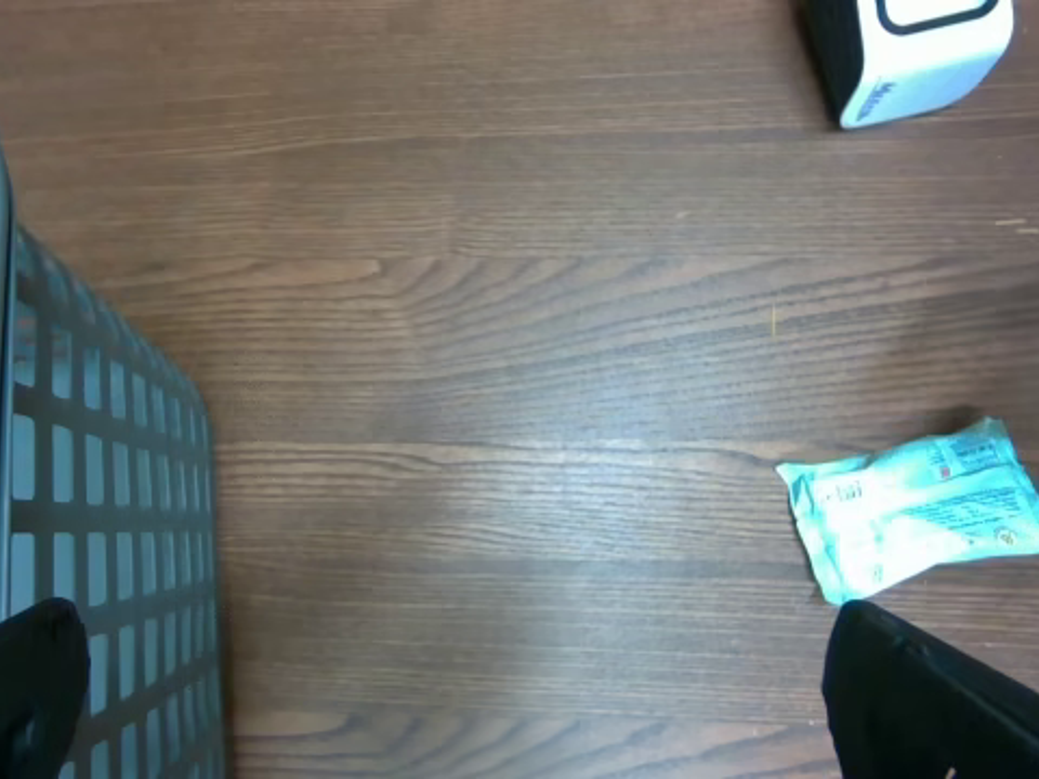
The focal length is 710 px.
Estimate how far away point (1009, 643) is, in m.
0.401
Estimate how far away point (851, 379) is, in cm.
43.5
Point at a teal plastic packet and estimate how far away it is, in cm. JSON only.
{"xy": [914, 507], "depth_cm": 40.3}
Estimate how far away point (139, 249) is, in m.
0.484
